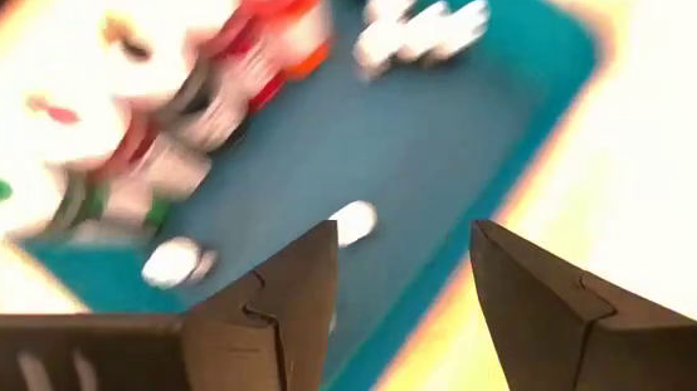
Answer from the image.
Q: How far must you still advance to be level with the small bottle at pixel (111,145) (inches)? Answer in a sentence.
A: Depth-wise, along the approach, the small bottle at pixel (111,145) lies in front of the fingers by 2.1 inches.
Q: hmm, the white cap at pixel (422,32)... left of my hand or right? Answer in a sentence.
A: To center on the white cap at pixel (422,32), the arm must translate right.
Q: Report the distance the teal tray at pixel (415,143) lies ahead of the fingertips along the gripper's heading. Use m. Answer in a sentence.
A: Counting only the direction the gripper points, the teal tray at pixel (415,143) is ahead of the jaw tips by 0.140 metres.
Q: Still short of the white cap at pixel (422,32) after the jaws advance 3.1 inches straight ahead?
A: yes
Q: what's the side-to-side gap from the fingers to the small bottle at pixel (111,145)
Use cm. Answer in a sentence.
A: The left-right offset of the small bottle at pixel (111,145) with respect to the end effector is 11.1 centimetres to the left.
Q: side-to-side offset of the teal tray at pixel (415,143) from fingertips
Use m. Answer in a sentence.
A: Seen from the wrist camera, the teal tray at pixel (415,143) is offset from the fingertips by 0.017 metres to the right.
